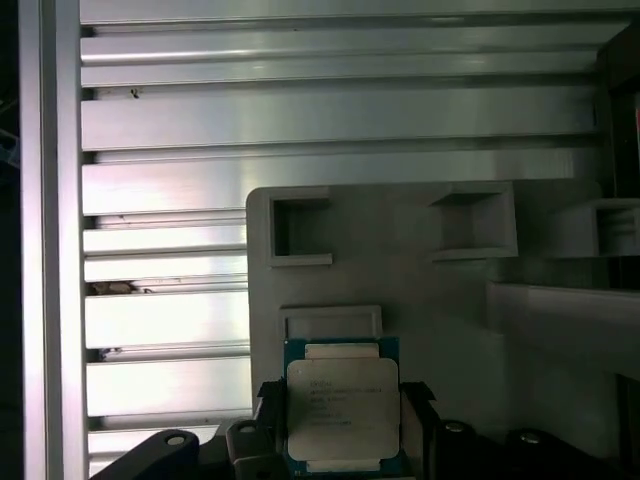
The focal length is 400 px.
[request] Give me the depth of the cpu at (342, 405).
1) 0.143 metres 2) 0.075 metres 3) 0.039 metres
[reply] 1
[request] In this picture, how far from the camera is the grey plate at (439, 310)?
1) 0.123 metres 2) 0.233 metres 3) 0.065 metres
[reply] 2
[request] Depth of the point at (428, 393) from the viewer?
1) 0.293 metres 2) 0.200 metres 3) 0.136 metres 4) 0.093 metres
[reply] 3
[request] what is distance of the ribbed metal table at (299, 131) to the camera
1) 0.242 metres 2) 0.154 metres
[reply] 1
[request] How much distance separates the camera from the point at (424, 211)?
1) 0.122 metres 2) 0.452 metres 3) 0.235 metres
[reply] 3
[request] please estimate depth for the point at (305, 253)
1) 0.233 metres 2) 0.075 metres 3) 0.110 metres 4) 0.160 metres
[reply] 1
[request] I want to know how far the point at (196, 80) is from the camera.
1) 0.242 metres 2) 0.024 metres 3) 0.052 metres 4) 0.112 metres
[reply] 1
